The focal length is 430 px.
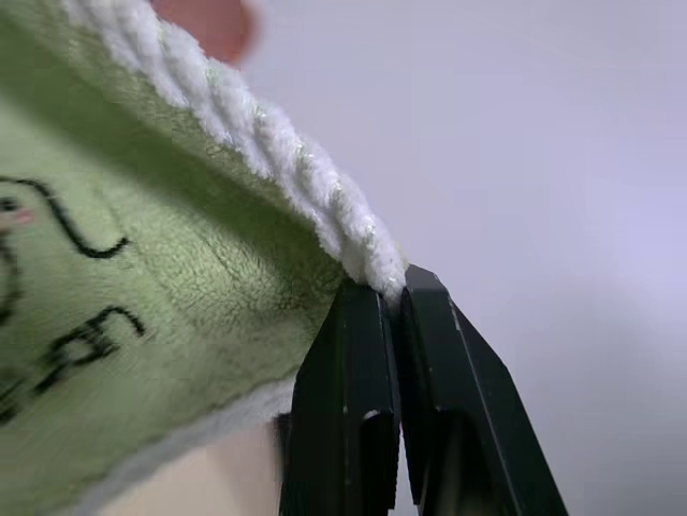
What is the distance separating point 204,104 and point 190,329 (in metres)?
0.06

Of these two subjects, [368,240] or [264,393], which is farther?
[264,393]

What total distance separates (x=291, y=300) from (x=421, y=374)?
4.2 cm

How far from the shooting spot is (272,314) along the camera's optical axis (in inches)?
4.07

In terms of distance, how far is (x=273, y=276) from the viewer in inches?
3.99

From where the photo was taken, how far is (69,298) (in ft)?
0.35

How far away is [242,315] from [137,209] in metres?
0.04

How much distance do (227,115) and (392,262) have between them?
4.0cm

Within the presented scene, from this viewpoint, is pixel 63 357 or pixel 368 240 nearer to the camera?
pixel 368 240

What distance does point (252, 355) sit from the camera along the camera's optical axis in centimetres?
10.5

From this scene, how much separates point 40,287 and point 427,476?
0.10 metres

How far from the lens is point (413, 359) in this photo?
73 millimetres

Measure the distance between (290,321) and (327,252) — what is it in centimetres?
2.5

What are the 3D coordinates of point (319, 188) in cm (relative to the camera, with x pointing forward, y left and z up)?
(7.3, 0.3, 1.2)

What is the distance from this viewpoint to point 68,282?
10.8cm

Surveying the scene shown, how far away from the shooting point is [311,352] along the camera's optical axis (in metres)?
0.07

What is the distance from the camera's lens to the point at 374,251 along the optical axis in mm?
76

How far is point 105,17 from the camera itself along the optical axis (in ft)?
0.25

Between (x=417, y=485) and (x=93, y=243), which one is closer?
(x=417, y=485)

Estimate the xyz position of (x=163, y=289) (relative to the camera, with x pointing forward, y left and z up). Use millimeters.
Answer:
(106, 44, -8)

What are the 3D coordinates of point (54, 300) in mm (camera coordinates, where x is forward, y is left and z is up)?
(107, 73, -11)
